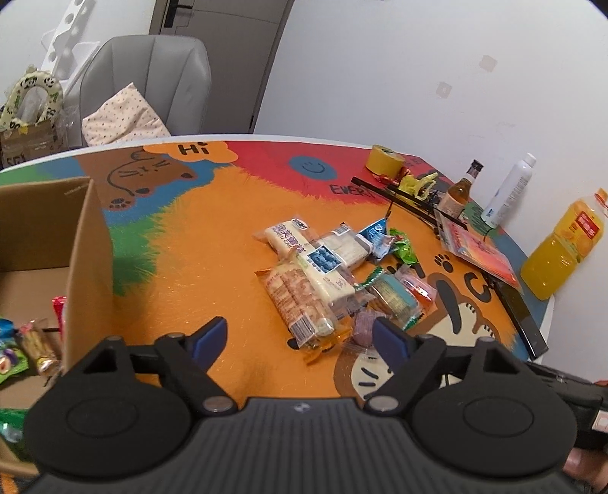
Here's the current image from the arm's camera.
**Which is farther away in this picture, the point at x=249, y=356 or the point at x=106, y=195?**
the point at x=106, y=195

**Find the real distance, not the image one, between the point at x=249, y=356 and the point at x=233, y=188. No need to be exact.**
25 cm

**Checking: how far is the point at x=255, y=306 from the point at x=106, y=195? No need to be exact.**
25 cm

**In terms of distance to the camera, which is greater: the point at x=499, y=239 or the point at x=368, y=203?**
the point at x=499, y=239

**What distance separates the point at x=482, y=267 from the camera? No need to be exact.**
42 cm

**Find the distance between the point at x=233, y=188 and the camera. No need to be exact.**
40 cm

**distance from camera to the point at x=255, y=306? No need to be exact.**
27 cm

**How far is the point at x=482, y=267 away from the point at x=368, y=203? No need to be exact.**
24 cm

